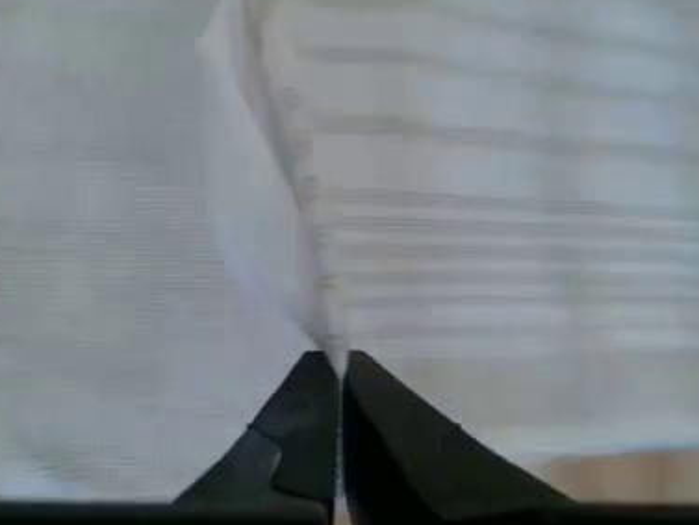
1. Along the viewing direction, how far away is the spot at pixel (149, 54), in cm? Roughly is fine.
17 cm.
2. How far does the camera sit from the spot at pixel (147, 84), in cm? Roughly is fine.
17 cm.
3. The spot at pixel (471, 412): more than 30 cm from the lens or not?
Nope.
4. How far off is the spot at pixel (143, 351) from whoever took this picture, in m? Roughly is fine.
0.16 m.
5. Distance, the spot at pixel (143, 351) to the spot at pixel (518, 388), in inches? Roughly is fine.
5 in.
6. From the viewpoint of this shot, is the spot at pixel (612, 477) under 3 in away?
Nope.
